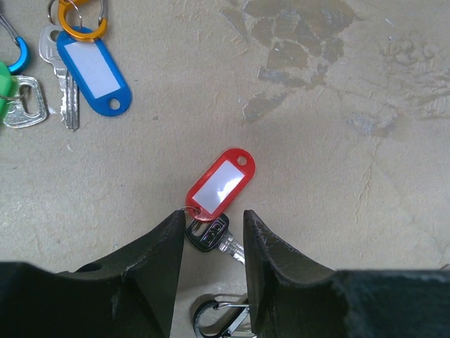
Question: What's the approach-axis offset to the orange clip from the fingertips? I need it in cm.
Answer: 6.3 centimeters

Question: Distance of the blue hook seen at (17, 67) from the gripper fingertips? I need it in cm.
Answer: 12.0 centimeters

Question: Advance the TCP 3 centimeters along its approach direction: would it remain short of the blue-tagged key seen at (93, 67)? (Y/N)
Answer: Y

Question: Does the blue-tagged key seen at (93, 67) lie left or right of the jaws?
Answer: left

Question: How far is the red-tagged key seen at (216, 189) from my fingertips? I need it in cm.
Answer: 1.6 centimeters

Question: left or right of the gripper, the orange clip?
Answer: left

